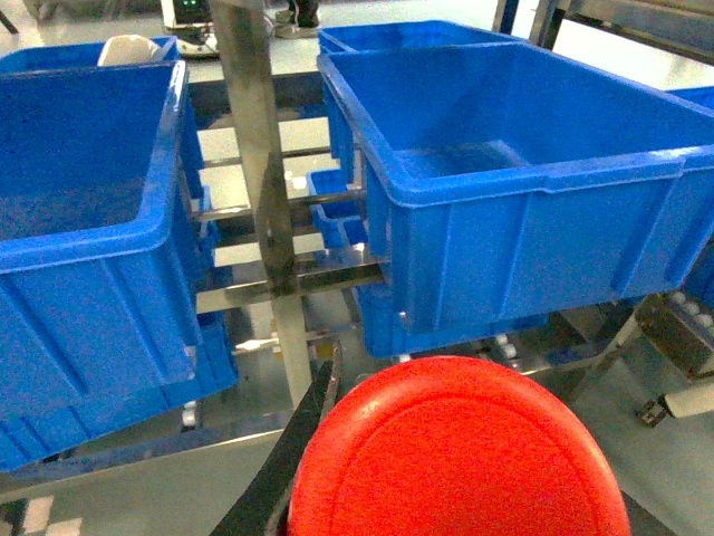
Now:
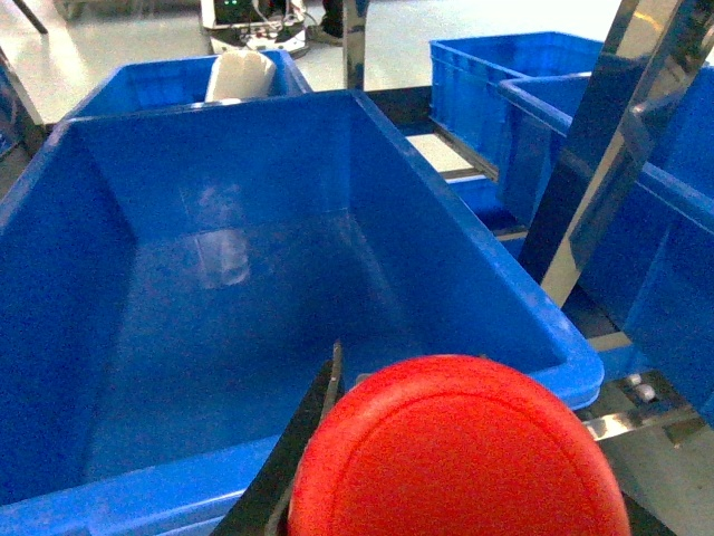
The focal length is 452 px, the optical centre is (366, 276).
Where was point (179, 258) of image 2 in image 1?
[29, 209]
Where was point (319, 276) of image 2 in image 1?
hidden
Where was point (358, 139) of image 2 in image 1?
hidden
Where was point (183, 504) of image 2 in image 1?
out of view
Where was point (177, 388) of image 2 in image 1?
out of view
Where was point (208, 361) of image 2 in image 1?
hidden
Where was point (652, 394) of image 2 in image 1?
[514, 351]
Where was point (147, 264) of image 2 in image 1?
out of view
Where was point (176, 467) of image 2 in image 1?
out of view
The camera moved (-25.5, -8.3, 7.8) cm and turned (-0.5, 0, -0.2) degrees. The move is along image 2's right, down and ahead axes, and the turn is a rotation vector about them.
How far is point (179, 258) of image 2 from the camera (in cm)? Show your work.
Match in image 1: (29, 209)
Lens distortion: small
Corrected for the turn = (29, 209) rotated by (0.5, 0, 0.2) degrees = (29, 204)
Disparity in x = 29 − 179 = -150 px
Pixels from centre = 29 − 366 = -337 px
Depth = (focal length × move right − pixels from centre × move ahead) ÷ disparity = (452 × (-25.5) − (-337) × 7.8) ÷ (-150) = (-11526 − (-2628.6)) ÷ (-150) = -8897.4 ÷ (-150) = 59.3 cm
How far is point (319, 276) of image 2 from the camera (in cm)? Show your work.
Match in image 1: hidden, so can't triangulate
Depth by eye ≈ 55.1 cm
